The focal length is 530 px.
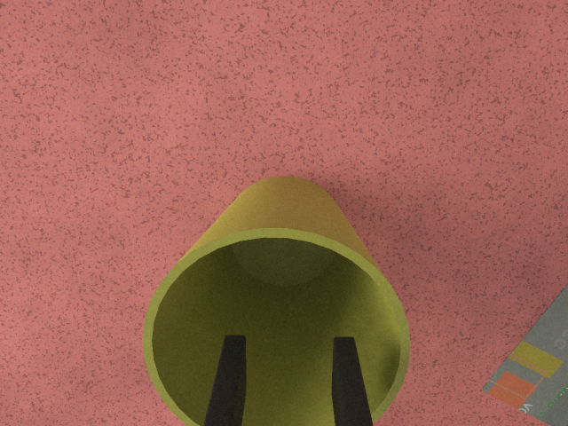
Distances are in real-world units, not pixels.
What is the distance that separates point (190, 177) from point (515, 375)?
20.0 cm

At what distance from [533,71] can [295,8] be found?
0.107m

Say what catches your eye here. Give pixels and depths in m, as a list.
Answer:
- cup [276, 310]: 0.249 m

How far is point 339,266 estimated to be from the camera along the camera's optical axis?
0.249 metres

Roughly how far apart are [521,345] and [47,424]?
0.267 metres

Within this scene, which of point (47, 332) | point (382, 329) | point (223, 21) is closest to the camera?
point (382, 329)

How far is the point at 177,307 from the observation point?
0.623 feet

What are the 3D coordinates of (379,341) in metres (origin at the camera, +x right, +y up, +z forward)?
(0.034, -0.045, 0.187)

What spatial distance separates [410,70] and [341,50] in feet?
0.104

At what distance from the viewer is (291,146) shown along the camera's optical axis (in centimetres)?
24.7

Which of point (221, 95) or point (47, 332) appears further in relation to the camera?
point (47, 332)

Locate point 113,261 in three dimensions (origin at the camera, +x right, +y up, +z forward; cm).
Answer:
(-8.7, -2.5, 27.0)

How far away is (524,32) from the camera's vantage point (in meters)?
0.227

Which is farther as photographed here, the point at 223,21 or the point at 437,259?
the point at 437,259

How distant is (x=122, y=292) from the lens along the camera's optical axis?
0.275m

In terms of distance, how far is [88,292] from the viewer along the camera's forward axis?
0.906ft

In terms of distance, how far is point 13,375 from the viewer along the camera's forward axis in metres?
0.295

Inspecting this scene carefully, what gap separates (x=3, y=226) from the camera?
26.5cm
